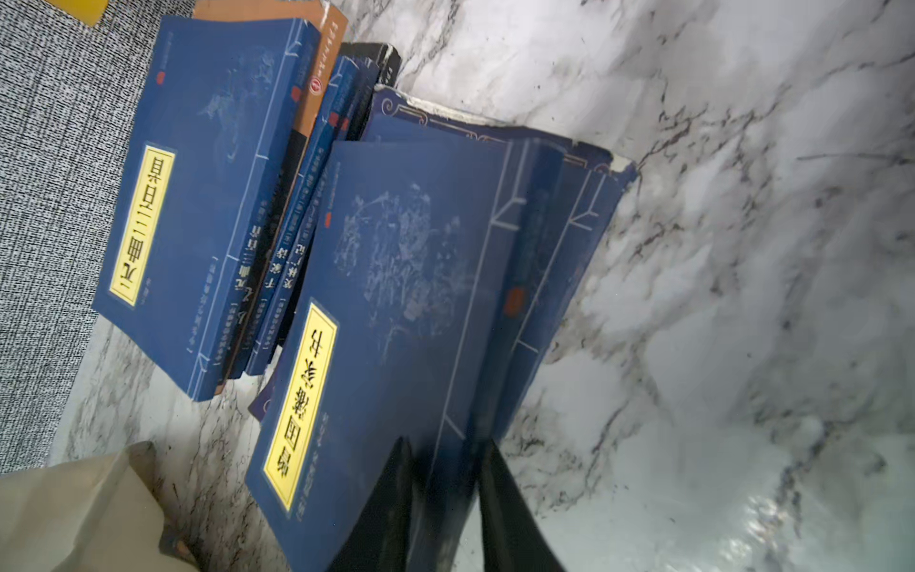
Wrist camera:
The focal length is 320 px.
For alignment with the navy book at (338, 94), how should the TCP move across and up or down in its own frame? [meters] It's 0.062 m to the left and 0.094 m up in the gripper's frame.
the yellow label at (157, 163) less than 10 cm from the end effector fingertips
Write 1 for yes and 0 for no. 0
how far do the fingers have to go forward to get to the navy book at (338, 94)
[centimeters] 13.8 cm more.
